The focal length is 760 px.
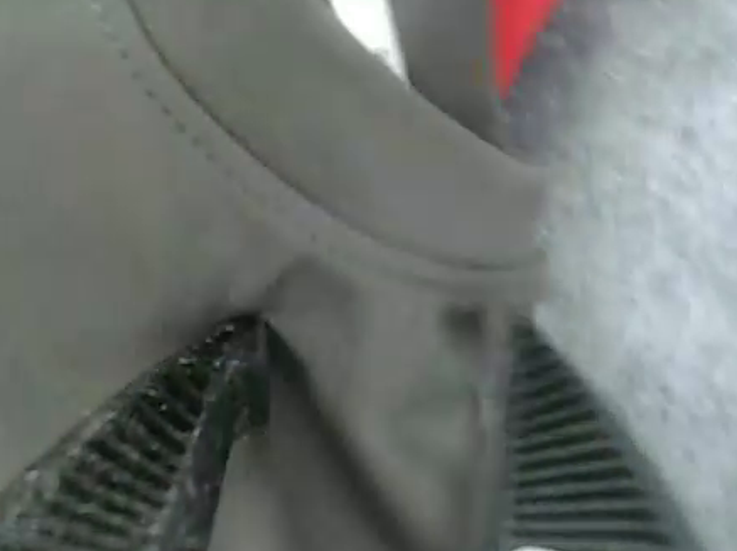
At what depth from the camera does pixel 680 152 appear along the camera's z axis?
0.189 meters

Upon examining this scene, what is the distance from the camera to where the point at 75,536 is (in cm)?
8.5

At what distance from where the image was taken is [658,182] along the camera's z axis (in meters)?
0.188

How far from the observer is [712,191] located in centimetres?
18.9

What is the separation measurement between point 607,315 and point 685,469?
0.038 meters

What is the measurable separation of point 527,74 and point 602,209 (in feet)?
0.123

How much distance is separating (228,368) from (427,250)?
38 millimetres

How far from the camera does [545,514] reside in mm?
91

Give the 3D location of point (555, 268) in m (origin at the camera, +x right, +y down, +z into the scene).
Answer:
(0.044, -0.002, 0.185)

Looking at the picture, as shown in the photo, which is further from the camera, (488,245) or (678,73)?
(678,73)

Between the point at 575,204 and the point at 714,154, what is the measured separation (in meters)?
0.035

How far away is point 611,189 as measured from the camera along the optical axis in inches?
7.38

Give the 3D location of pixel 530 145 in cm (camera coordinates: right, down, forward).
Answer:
(3.9, -3.1, 18.7)

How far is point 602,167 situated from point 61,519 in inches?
5.75

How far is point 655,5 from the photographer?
0.191 meters

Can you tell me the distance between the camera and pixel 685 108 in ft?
0.623

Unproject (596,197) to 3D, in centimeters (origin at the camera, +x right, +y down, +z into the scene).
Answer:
(5.4, -1.9, 18.7)

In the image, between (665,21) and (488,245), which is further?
(665,21)

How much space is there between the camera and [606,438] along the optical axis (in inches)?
4.03

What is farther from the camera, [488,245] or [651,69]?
[651,69]

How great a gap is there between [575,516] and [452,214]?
0.054 meters
